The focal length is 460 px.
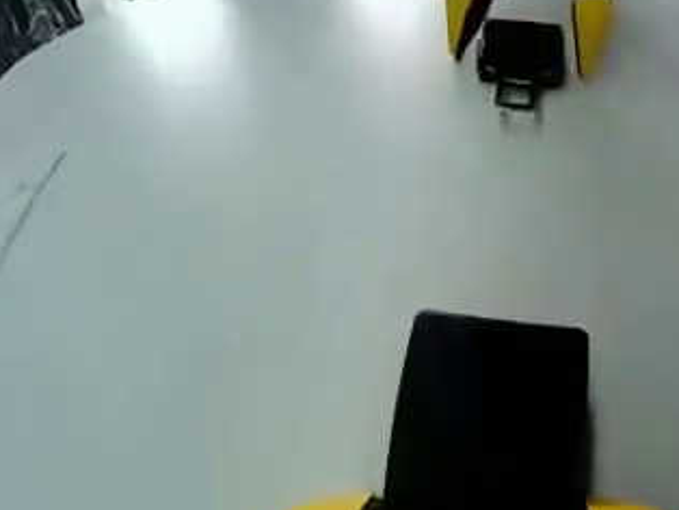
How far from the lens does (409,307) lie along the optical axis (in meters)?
0.160

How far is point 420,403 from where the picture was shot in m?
0.105

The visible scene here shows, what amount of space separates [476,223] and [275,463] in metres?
0.118

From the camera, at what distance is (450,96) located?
9.24 inches

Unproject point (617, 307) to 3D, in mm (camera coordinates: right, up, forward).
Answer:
(97, -18, 139)

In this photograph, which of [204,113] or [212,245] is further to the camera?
[204,113]

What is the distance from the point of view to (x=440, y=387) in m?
0.105

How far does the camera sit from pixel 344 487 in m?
0.128

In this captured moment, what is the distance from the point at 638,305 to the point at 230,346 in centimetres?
15.2

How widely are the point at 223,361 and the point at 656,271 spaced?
0.168 metres

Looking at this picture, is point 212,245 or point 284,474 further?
point 212,245

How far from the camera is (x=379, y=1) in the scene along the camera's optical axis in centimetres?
34.6

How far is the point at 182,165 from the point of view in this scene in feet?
0.825

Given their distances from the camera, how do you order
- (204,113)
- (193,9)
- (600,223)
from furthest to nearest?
1. (193,9)
2. (204,113)
3. (600,223)

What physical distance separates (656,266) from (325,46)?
0.259 meters

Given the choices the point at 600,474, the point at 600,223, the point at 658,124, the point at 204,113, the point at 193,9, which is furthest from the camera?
the point at 193,9

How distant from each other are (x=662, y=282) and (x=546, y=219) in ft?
0.176

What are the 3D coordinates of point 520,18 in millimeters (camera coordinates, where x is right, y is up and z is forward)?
(121, 179, 289)

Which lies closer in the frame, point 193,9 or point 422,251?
point 422,251

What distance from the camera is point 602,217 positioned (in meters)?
0.164

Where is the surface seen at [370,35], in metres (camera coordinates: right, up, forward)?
(0.014, 0.156, 0.302)

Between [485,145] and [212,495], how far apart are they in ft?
0.608

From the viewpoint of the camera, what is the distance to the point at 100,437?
16.1cm
